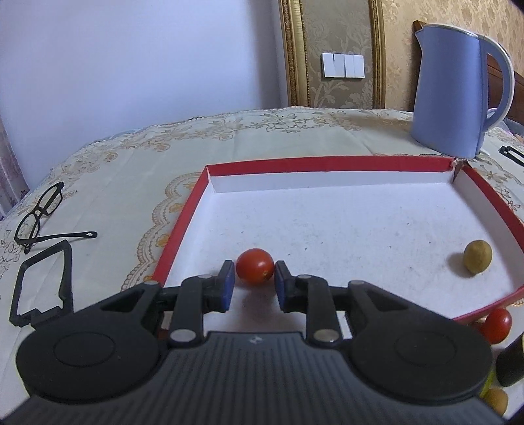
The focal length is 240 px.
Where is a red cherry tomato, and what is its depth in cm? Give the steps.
Position in the image: (254, 266)
Opposite edges: (246, 250), (263, 283)
Apparent size = √((263 - 246)² + (283 - 250)²) = 37 px
Real size ≈ 2.4 cm
Depth = focal length × real size / apparent size = 240 × 2.4 / 37 = 15.6 cm
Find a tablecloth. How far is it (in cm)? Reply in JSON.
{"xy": [131, 170], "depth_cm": 36.6}
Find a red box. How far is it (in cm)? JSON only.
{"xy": [183, 226], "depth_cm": 19.1}
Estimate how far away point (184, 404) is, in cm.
3.6
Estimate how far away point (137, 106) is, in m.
0.753
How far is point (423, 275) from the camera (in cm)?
15.1
